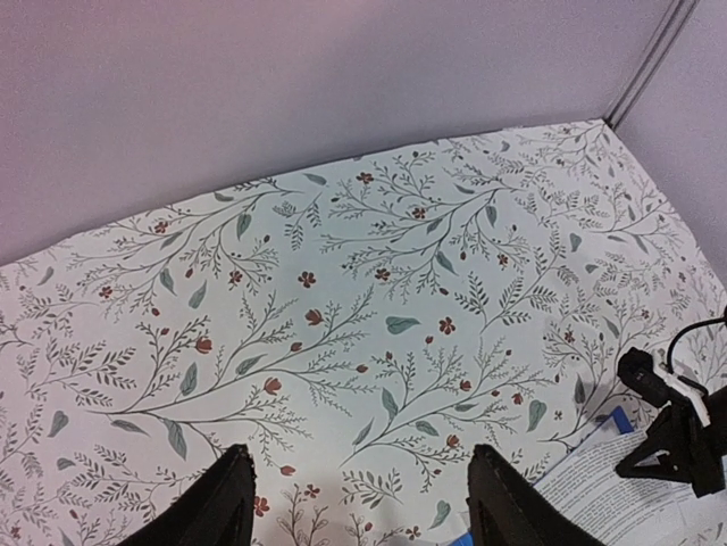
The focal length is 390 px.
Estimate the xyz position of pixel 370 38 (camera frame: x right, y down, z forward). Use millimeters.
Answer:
(10, -222, 332)

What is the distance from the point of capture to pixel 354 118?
419mm

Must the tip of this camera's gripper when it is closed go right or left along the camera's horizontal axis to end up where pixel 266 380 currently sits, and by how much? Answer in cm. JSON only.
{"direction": "left", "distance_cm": 8.2}

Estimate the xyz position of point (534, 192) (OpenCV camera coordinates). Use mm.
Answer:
(228, -97, 466)

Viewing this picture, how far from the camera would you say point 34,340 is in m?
0.30

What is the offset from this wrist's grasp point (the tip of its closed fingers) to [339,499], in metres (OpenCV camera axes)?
(-0.018, 0.139, 0.187)

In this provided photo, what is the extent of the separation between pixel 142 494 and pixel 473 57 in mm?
562

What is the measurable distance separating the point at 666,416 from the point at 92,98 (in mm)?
579

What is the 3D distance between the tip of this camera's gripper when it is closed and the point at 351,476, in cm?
23.2

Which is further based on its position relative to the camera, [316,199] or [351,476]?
[316,199]

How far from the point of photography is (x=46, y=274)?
1.116 ft

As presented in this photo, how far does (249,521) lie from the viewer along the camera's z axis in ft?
0.28

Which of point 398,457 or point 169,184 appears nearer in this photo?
point 398,457

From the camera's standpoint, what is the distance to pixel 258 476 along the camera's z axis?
28.1cm

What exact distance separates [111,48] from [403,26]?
0.885 feet

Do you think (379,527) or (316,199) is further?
(316,199)

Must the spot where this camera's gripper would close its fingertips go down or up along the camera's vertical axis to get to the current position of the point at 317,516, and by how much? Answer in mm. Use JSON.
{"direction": "down", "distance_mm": 151}

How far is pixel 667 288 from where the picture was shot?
420 mm

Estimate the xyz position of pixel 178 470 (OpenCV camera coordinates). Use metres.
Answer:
(-0.154, 0.172, 0.273)

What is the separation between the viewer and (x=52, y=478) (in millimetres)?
244

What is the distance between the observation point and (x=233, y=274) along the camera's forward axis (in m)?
0.37

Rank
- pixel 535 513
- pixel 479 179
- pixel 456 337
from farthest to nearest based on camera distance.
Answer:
pixel 479 179 > pixel 456 337 > pixel 535 513

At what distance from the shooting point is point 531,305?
1.266ft

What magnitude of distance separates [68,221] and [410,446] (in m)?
0.43

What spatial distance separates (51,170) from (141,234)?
0.12 meters

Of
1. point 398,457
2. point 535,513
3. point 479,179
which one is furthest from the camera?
point 479,179

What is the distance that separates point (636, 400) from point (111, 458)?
53.6cm
